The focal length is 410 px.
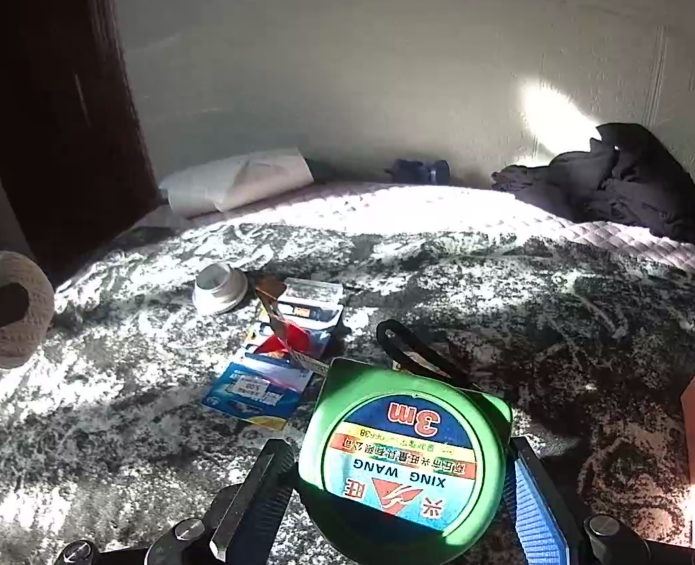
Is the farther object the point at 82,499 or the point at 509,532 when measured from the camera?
the point at 82,499

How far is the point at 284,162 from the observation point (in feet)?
1.966

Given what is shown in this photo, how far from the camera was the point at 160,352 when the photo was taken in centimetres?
37.8

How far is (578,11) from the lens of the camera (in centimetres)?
42.8

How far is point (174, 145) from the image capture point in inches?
32.46

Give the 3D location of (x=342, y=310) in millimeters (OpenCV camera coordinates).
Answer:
(-5, 26, 386)

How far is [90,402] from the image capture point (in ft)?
1.101

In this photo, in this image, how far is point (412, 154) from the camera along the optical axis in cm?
67.1

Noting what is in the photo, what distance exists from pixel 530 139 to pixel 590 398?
0.454m

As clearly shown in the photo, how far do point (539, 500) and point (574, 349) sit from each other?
11.31 inches

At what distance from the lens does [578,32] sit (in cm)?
44.8

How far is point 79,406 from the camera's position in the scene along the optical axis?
333mm

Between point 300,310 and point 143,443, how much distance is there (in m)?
0.186

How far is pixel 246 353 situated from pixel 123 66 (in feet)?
2.627

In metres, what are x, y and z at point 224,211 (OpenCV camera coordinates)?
(-0.188, -0.112, 0.607)

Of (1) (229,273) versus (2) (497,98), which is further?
(2) (497,98)

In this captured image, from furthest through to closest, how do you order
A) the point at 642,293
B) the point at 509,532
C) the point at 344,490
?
the point at 642,293
the point at 509,532
the point at 344,490

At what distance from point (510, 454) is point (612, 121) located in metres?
0.620

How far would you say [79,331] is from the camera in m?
0.431

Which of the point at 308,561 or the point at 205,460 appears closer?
the point at 308,561

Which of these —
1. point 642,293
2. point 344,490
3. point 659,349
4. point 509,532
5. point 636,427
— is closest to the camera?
point 344,490

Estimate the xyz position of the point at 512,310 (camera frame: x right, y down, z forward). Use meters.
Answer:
(0.154, 0.024, 0.364)

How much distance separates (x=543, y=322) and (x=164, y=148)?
0.848 metres
